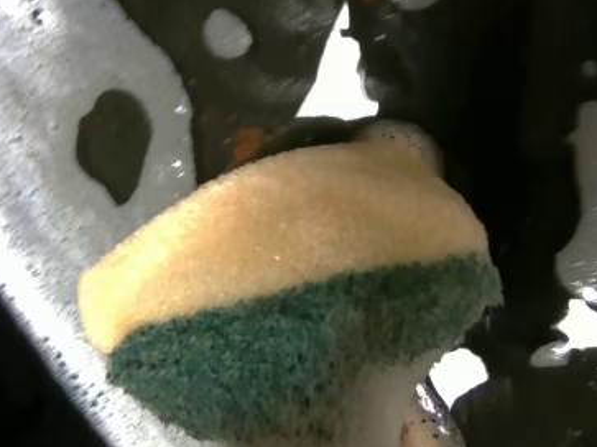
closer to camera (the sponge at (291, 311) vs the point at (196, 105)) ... The sponge at (291, 311).
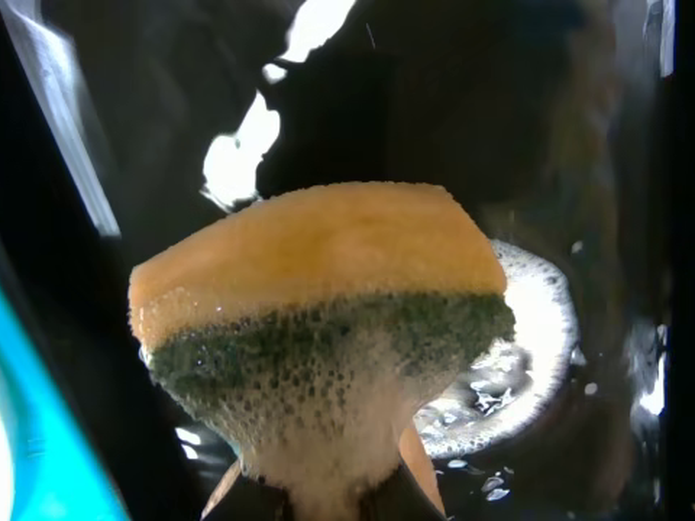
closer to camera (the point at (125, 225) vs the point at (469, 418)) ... The point at (125, 225).
